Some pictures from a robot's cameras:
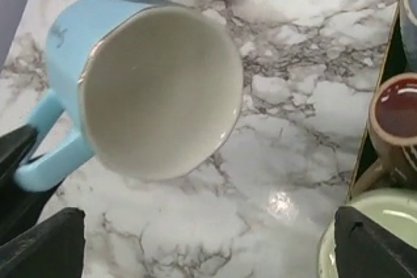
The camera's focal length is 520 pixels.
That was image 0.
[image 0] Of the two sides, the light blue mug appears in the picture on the left.
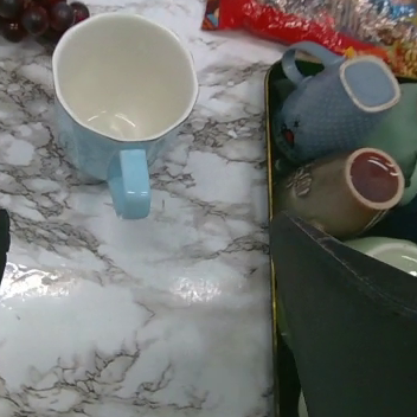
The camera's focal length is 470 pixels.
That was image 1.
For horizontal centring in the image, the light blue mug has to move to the right.
